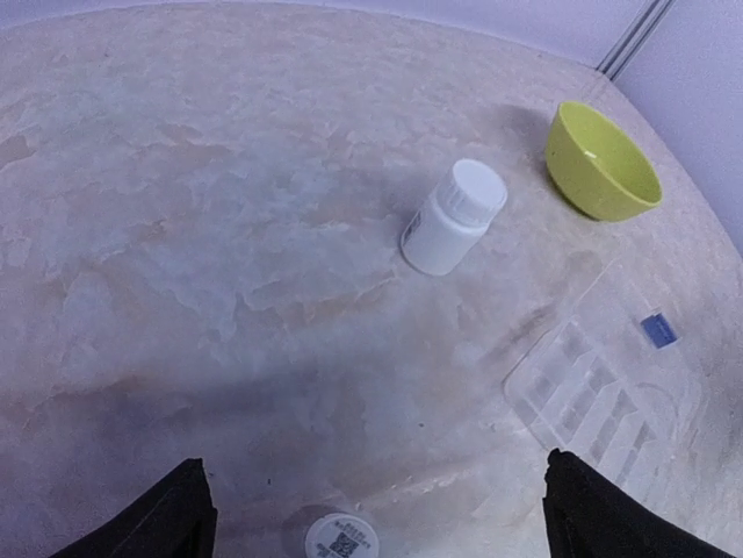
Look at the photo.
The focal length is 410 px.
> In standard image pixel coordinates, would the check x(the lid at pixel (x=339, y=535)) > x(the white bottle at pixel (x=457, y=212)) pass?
no
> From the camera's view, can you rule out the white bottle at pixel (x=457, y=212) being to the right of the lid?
no
